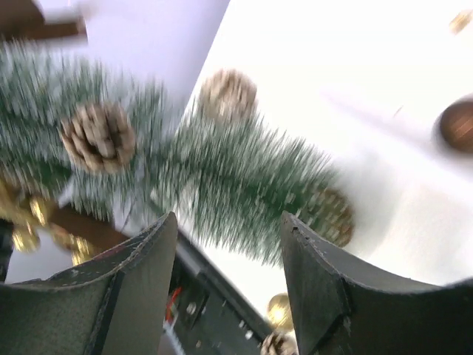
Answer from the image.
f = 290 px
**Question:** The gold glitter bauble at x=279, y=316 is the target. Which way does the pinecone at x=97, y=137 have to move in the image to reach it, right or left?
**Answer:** right

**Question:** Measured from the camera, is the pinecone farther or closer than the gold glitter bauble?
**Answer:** closer

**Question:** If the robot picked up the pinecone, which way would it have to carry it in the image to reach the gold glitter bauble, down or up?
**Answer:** down

